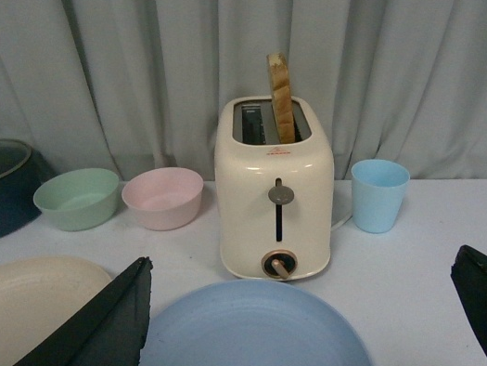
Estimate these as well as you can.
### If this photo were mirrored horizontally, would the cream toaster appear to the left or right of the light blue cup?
Right

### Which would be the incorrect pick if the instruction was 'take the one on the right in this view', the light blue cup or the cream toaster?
The cream toaster

